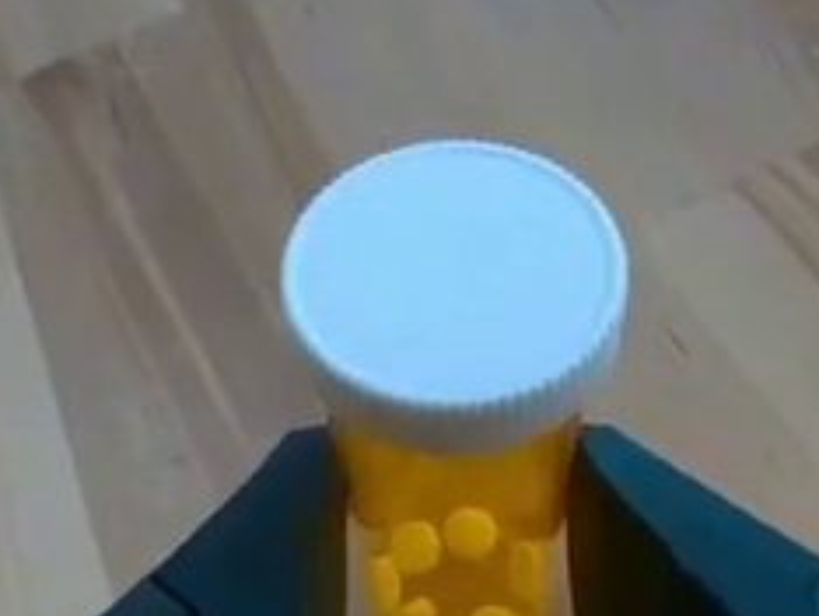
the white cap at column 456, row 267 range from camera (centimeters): 9
